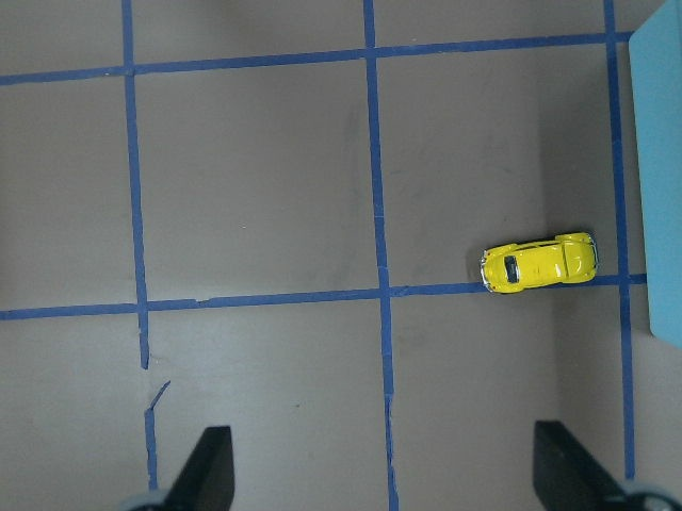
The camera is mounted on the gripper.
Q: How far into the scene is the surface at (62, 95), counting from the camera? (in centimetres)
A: 50.1
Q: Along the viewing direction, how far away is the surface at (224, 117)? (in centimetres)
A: 49.7
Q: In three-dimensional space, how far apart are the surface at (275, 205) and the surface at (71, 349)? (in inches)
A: 10.2
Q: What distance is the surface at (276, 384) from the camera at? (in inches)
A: 19.9
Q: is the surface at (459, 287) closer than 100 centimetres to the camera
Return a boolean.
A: True
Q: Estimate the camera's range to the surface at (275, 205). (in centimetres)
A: 49.9
